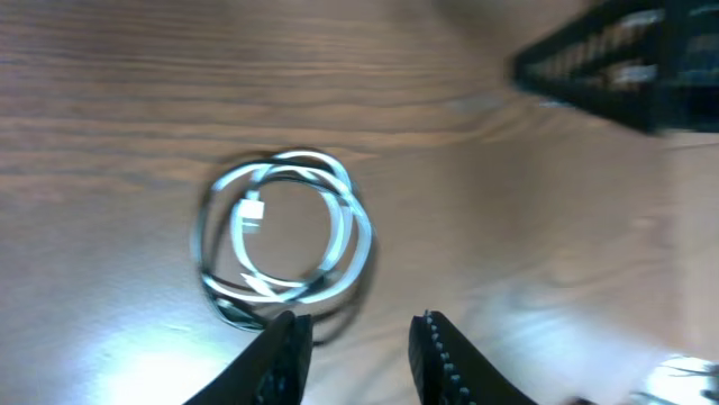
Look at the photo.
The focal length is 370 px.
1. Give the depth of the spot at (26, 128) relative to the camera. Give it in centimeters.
It's about 22.4 cm away.
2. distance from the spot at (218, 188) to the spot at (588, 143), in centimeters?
Around 51.7 cm.
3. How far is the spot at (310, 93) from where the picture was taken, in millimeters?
I'd say 318 mm.
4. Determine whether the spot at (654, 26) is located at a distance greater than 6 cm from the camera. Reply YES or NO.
YES.
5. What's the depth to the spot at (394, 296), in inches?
Approximately 14.3 in.
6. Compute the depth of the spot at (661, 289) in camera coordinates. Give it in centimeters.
Looks like 65.3 cm.
